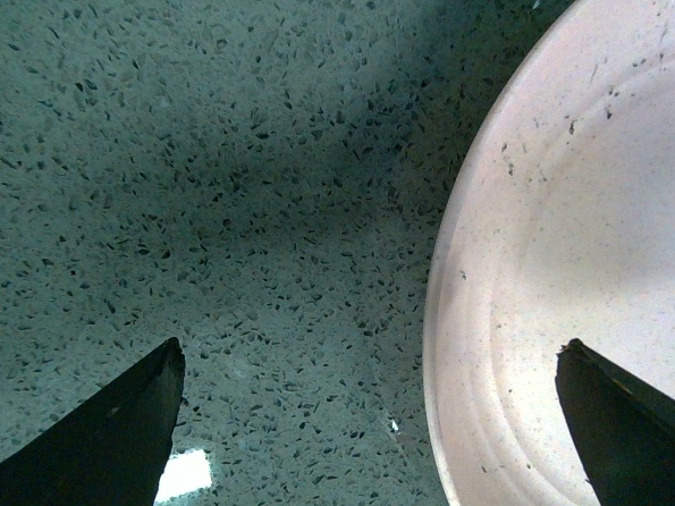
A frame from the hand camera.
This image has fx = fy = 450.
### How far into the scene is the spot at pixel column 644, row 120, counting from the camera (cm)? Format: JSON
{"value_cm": 13.8}

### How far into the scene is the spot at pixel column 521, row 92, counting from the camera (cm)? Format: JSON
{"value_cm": 10.8}

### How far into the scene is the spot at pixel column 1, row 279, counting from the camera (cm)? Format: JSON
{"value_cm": 11.8}

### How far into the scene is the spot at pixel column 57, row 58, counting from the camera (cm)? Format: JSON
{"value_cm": 11.6}

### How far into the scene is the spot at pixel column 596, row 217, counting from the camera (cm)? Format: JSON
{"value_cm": 13.9}

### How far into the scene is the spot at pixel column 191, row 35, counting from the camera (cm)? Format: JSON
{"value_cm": 12.0}

